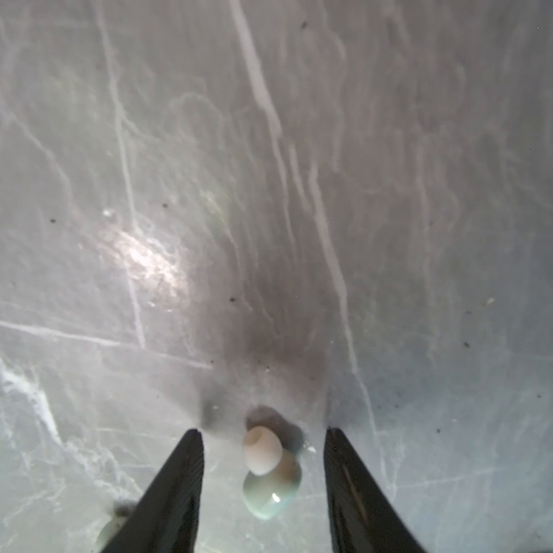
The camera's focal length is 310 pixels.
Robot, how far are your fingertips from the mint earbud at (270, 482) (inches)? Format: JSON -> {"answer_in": 0.5}
